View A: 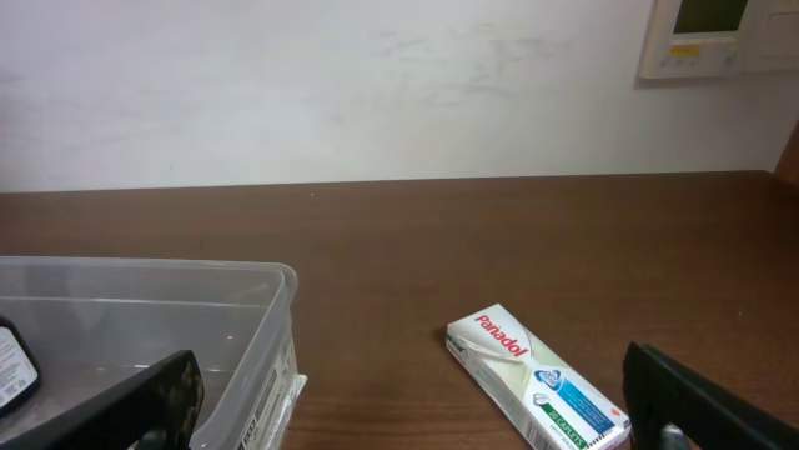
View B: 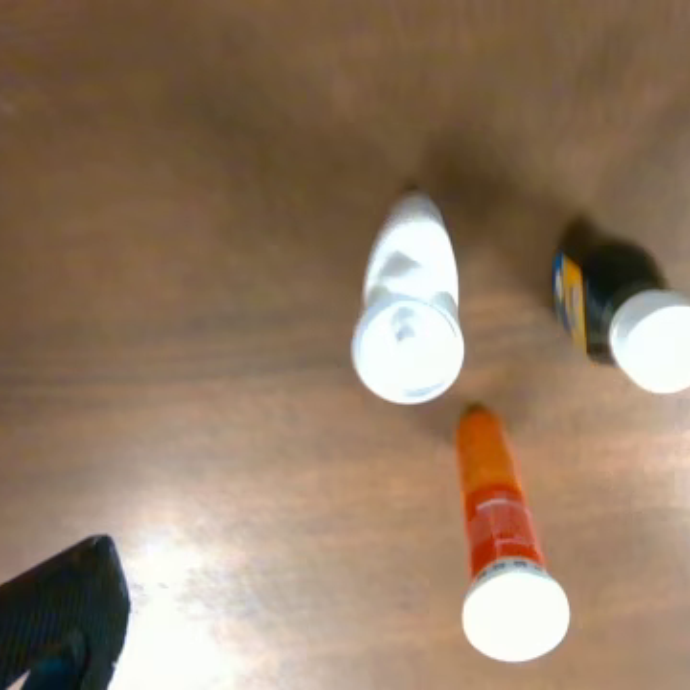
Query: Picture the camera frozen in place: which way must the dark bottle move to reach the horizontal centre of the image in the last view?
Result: Left.
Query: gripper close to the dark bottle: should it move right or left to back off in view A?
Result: Right.
